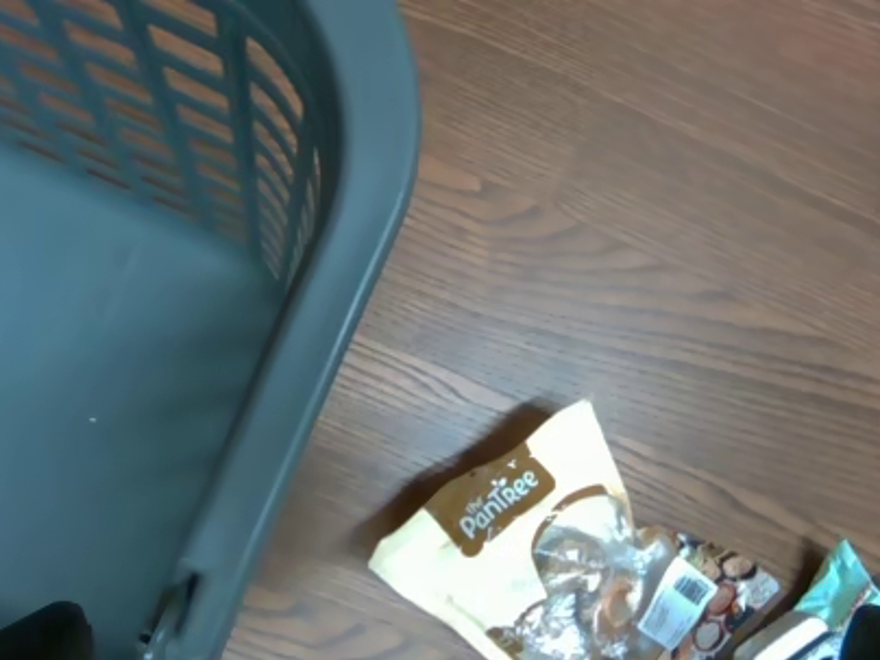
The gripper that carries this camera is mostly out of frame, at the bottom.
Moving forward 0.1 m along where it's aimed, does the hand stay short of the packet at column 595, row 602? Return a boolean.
True
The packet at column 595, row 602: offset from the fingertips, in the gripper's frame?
Right: 0.082 m / down: 0.223 m / forward: 0.252 m
